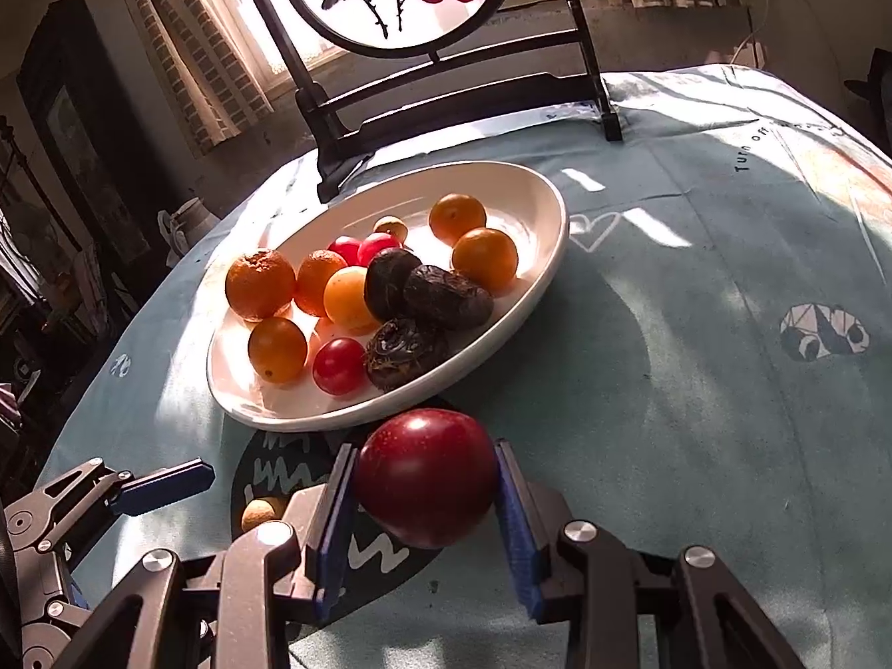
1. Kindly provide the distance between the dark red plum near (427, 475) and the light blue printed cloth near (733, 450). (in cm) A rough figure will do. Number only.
12
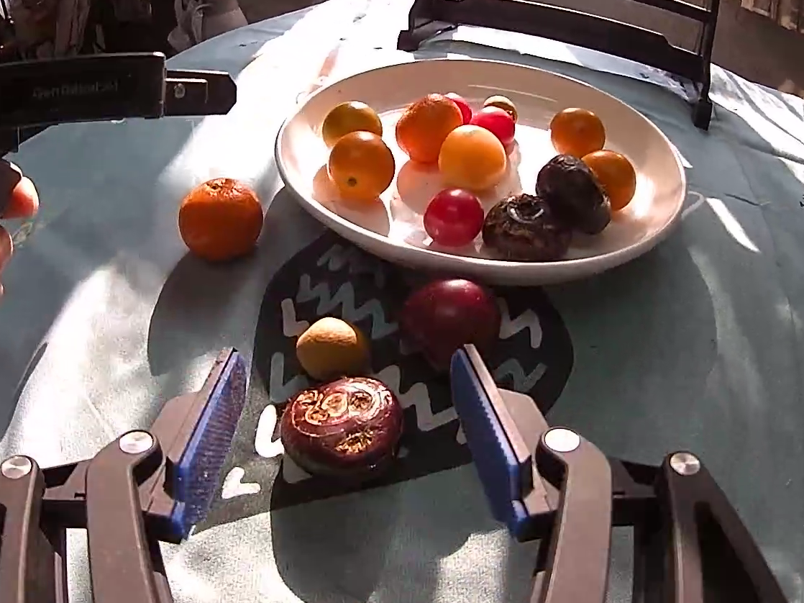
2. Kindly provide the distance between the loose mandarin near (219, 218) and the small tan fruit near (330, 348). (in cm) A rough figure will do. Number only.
9
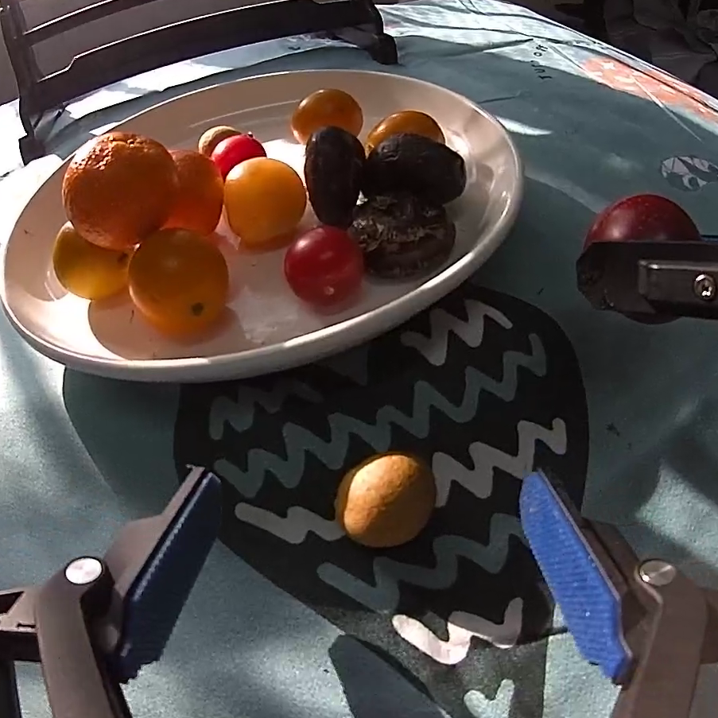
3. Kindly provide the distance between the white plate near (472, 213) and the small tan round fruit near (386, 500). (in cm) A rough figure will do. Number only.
14
